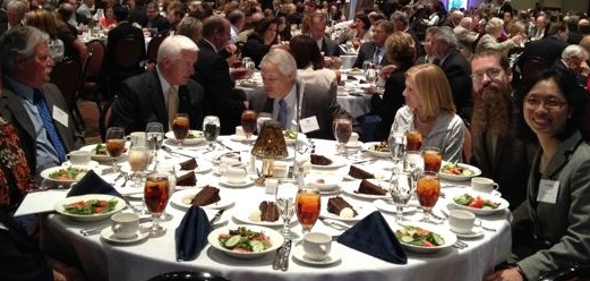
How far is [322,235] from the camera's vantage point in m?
1.87

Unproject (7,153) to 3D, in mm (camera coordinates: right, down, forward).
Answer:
(-1287, 58, 2749)

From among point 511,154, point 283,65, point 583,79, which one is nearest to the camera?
point 511,154

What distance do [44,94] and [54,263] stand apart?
1.49 meters

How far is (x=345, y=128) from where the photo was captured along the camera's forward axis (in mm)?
3094

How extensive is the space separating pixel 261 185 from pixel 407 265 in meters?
0.87

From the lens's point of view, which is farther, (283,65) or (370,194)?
(283,65)

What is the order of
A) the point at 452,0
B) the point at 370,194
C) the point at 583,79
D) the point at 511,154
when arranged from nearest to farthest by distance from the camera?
the point at 370,194, the point at 511,154, the point at 583,79, the point at 452,0

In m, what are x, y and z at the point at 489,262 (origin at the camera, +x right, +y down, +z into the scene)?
(0.68, 0.43, 2.21)

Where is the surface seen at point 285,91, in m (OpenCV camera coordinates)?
(-0.06, -0.31, 3.97)

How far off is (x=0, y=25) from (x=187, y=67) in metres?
5.39

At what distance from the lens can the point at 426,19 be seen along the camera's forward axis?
45.1ft

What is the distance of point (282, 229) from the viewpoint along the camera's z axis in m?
2.09

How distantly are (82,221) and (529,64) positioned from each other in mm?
5779

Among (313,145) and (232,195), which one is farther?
(313,145)

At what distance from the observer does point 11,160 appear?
2.75 meters

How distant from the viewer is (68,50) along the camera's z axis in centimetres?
689

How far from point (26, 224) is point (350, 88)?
3.58 meters

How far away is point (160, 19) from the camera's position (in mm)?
10539

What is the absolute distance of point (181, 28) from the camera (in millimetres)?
6112

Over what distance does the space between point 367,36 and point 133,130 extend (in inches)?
237

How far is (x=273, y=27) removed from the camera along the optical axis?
25.6 feet

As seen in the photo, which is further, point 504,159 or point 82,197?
point 504,159
